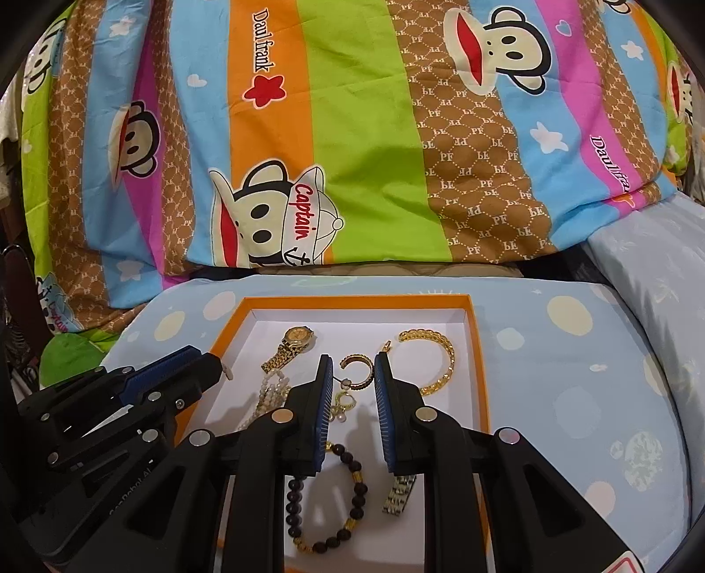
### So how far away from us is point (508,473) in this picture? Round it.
about 2 inches

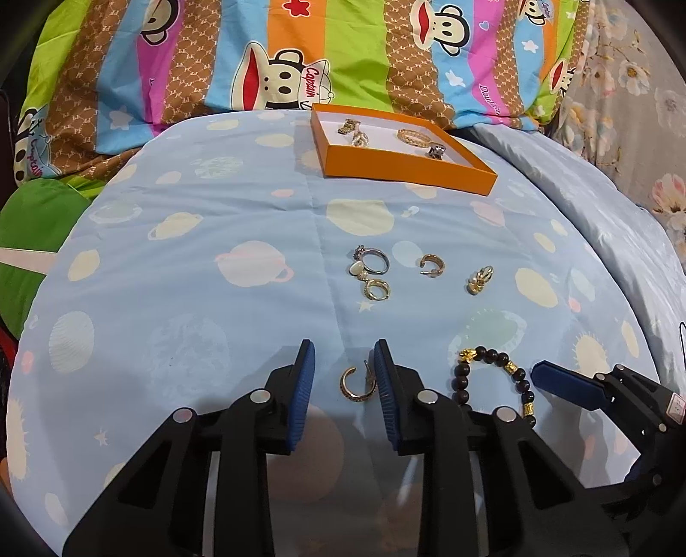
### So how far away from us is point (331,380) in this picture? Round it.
about 5 inches

